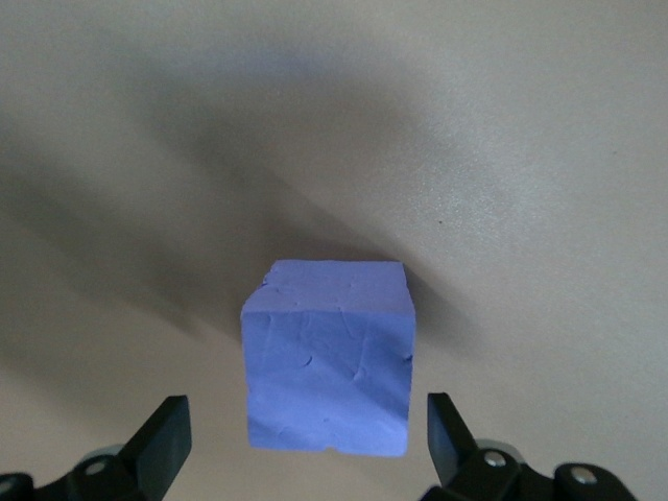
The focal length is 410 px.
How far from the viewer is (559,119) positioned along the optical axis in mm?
166

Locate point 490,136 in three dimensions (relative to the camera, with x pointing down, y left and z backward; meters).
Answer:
(-0.049, -0.065, -0.169)

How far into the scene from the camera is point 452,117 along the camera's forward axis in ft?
0.551

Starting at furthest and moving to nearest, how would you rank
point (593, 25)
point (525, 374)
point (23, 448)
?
point (23, 448) → point (525, 374) → point (593, 25)

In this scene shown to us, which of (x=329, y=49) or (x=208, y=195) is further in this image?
(x=208, y=195)

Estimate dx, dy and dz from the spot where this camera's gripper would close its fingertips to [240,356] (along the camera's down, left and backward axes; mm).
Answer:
(-6, 38, -42)

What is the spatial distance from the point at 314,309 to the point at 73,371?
0.161 metres

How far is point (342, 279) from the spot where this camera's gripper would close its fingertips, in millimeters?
51

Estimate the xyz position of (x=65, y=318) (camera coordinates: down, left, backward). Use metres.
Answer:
(0.034, 0.140, -0.207)

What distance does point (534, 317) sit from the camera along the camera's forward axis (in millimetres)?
191

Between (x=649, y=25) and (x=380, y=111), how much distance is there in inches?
4.20

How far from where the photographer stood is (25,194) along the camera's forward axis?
189 millimetres

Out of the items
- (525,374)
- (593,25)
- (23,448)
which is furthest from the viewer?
(23,448)

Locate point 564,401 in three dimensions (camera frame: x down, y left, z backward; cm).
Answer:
(7.5, -11.5, -20.2)

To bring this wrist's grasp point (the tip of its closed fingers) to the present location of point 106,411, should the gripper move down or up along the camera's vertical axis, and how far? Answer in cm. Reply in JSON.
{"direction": "down", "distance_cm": 2.8}

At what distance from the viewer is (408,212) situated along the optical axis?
7.10 inches

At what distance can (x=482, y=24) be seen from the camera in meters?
0.158

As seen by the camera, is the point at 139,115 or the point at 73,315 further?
the point at 73,315

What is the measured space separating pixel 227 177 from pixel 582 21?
157 millimetres

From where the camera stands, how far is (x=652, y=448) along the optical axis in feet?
0.677

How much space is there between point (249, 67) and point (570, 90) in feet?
0.432

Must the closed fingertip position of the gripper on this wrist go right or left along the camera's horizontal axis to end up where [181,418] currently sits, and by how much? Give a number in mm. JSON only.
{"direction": "left", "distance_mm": 44}

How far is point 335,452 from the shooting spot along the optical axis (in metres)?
0.220

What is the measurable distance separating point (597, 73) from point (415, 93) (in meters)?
0.072

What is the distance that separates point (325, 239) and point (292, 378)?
0.221 ft

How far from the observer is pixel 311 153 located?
0.577 ft

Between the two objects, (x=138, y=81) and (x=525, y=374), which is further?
(x=525, y=374)
